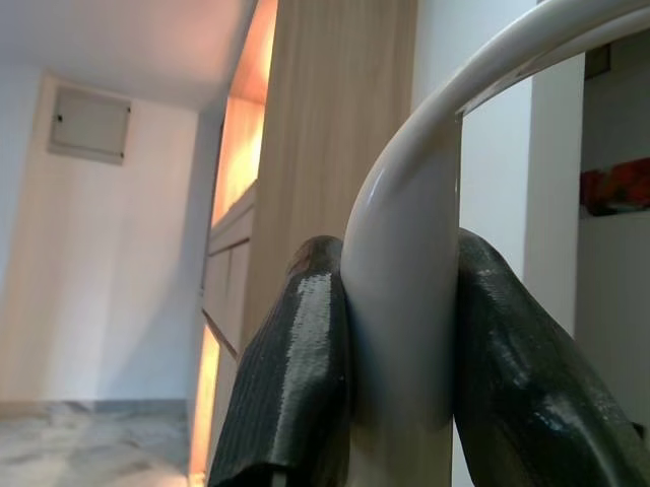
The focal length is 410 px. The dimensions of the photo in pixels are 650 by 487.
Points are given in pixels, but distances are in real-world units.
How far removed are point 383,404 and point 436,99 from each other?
5.2cm

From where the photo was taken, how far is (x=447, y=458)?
0.073 m

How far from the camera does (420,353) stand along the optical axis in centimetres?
6.9

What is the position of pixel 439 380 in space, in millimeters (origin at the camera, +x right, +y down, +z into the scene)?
(20, 25, 71)

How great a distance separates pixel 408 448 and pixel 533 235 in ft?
2.754

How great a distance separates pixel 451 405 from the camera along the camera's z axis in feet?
0.235

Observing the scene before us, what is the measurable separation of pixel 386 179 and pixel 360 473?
0.054 m

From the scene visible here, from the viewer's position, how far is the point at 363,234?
0.230ft

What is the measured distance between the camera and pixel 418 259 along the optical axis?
66mm

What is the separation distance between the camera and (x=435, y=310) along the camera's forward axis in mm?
69

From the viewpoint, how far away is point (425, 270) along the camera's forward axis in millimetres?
67

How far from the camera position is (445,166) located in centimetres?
6.5

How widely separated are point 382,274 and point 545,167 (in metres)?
0.888

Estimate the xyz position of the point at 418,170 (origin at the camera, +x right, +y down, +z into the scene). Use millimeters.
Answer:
(15, -10, 65)

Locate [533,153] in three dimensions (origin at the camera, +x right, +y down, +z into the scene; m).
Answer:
(0.413, -0.162, 0.813)

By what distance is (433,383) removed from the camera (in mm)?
70

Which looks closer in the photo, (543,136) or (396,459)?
(396,459)

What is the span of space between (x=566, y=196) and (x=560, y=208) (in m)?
0.032

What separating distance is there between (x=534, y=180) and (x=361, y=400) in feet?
2.817

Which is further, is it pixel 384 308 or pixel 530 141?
pixel 530 141
